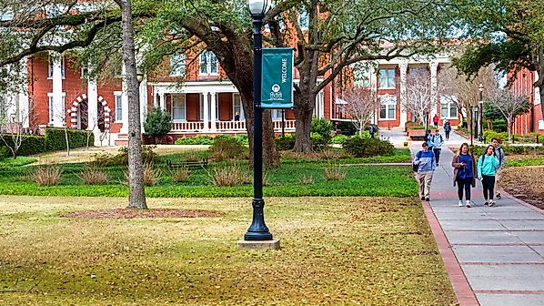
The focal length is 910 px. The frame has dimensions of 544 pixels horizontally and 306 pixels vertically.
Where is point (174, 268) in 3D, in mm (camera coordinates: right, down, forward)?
(-1216, 1431, 11226)

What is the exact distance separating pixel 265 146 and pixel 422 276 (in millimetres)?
21547

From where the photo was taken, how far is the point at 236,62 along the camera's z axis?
29.2 m

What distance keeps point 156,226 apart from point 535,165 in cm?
2270

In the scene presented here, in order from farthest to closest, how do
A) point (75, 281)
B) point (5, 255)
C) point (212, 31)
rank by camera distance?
point (212, 31) > point (5, 255) > point (75, 281)

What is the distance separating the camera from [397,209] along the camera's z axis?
1938 centimetres

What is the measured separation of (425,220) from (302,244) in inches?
163

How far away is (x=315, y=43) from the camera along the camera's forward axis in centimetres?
3855

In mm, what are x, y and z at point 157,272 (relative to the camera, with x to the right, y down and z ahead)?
(-1379, 1445, 10898)

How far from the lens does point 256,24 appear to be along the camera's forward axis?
41.6 ft

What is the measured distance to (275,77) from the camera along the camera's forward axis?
1273 centimetres

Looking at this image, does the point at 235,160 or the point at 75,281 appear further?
the point at 235,160

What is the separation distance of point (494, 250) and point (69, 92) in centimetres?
5360

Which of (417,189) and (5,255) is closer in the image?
(5,255)

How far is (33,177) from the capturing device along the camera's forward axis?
28086 millimetres

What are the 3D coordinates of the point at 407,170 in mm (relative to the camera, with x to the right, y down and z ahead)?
(4825, 634, 32656)

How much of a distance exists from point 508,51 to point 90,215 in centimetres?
2596

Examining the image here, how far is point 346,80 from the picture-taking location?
45.7 meters

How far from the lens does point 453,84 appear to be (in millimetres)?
78131

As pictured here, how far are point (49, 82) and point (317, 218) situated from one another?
49480mm

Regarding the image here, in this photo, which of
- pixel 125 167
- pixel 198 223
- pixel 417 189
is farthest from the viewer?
pixel 125 167

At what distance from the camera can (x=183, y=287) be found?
390 inches

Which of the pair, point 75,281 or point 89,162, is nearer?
point 75,281
